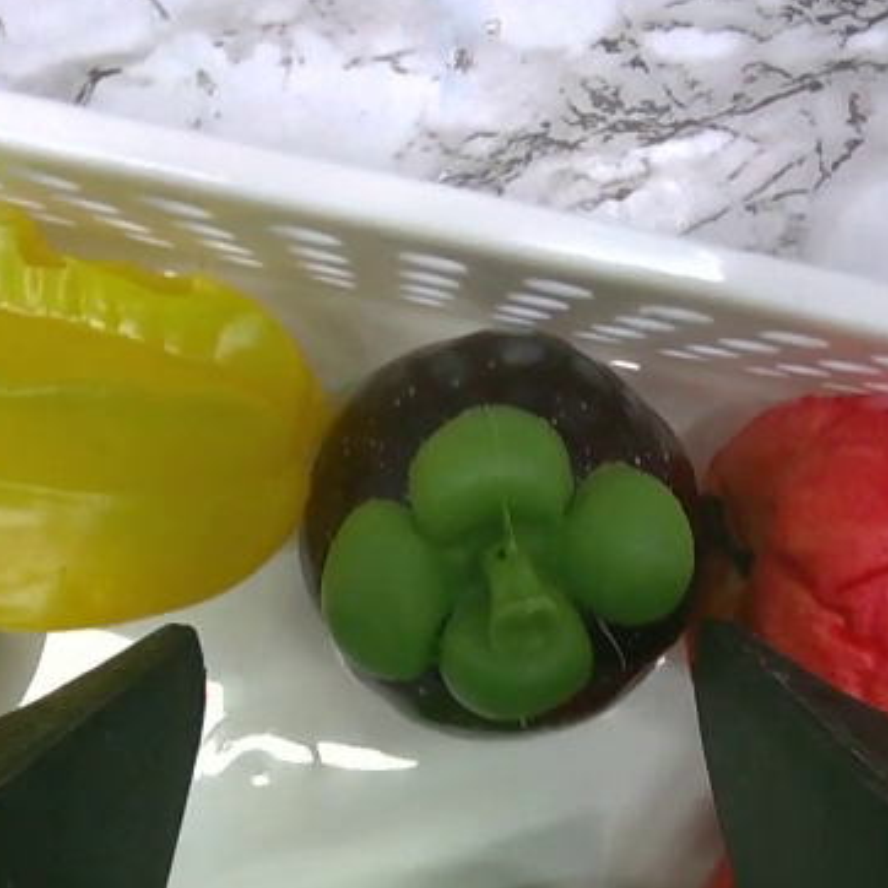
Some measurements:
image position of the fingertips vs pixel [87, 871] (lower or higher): Higher
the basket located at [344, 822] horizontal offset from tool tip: Left: 2.2 centimeters
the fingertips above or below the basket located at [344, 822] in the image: Above
